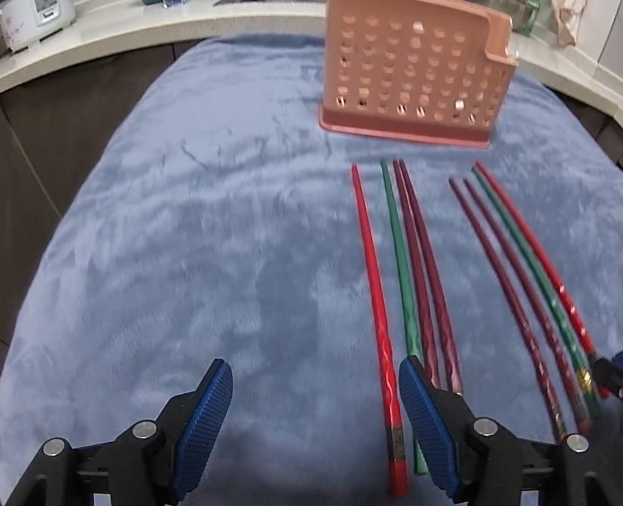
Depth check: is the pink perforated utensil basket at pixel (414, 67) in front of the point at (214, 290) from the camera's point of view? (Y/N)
N.

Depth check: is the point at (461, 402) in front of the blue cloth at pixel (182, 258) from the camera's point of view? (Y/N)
Y.

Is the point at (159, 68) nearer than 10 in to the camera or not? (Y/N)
N.

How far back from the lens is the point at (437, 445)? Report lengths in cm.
7.4 cm.

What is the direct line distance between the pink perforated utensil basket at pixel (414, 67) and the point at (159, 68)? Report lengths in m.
0.510 m.

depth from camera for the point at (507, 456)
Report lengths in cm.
5.8 cm.

